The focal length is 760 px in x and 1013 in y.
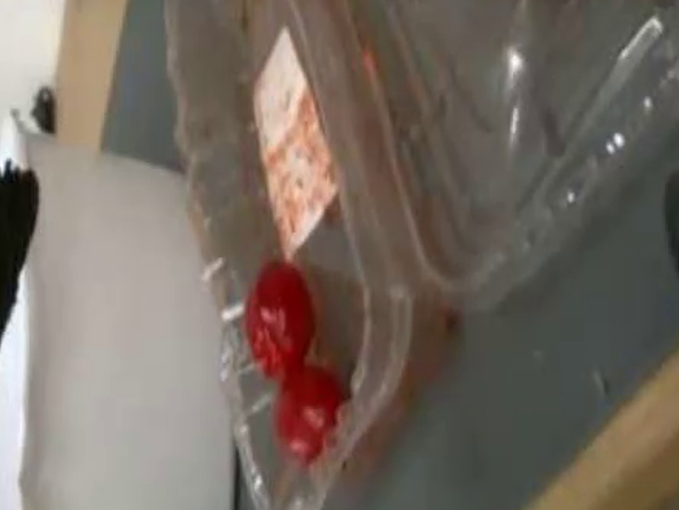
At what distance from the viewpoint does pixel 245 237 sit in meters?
0.272

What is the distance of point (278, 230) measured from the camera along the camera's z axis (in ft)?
0.886

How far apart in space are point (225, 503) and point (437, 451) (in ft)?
0.485

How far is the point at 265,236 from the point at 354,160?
0.215ft

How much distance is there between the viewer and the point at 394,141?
0.210 meters

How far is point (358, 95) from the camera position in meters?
0.222

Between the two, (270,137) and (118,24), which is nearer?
(270,137)

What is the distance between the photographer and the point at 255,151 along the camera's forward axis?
0.290m

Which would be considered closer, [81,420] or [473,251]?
[473,251]

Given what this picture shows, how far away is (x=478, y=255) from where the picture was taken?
0.618 feet

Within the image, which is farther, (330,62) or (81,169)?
(81,169)

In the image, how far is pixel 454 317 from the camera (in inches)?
8.00

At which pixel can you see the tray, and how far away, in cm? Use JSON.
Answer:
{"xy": [540, 27], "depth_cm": 16.8}

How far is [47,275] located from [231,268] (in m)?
0.078

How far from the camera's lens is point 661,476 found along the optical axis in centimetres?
15.7

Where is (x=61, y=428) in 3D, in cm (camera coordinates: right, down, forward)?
(-10.4, 4.8, 27.7)

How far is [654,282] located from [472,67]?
6.4cm

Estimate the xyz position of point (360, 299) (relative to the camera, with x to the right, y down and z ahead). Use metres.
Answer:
(0.006, 0.010, 0.230)
